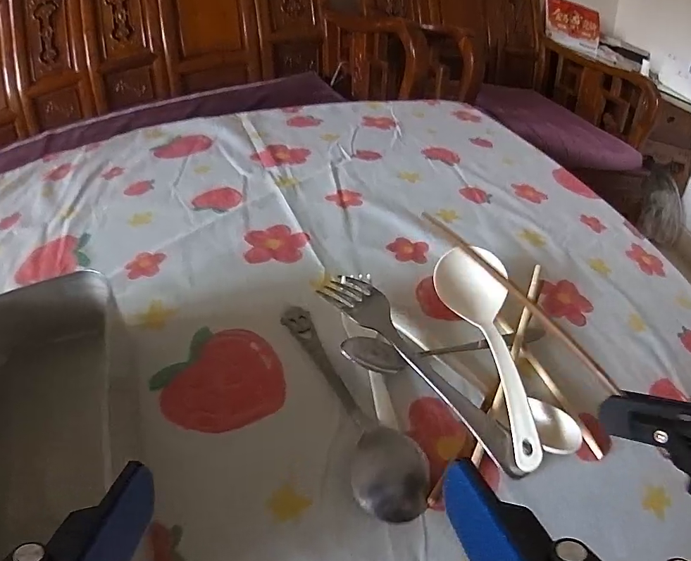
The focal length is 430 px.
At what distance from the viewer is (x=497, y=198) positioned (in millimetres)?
448

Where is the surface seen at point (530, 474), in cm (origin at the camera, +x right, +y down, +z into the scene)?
(10.7, 10.4, 21.1)

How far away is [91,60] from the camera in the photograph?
0.955m

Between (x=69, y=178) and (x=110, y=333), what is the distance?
14.87 inches

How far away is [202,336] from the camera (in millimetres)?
274

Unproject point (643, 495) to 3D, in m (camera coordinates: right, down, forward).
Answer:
(0.192, 0.122, 0.198)

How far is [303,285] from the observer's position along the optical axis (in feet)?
1.042

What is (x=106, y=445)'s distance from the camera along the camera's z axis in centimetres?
15.2

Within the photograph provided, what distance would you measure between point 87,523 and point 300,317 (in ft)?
0.738

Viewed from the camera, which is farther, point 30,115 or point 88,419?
point 30,115

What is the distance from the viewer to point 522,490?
203 millimetres

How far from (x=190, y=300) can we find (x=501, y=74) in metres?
1.449

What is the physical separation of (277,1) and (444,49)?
53.6 centimetres

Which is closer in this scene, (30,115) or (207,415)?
(207,415)

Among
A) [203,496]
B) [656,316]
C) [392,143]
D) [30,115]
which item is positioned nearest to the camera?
[203,496]

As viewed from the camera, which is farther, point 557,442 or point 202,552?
point 557,442

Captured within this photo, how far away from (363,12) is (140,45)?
653 millimetres

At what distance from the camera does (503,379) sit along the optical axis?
0.231 meters

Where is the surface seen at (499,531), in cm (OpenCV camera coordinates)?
(3.5, 5.2, 7.8)

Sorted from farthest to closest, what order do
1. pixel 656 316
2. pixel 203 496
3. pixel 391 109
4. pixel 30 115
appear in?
pixel 30 115, pixel 391 109, pixel 656 316, pixel 203 496

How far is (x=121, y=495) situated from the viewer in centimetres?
8.3

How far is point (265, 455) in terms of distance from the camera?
21.2cm

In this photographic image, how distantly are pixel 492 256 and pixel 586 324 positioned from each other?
97 mm
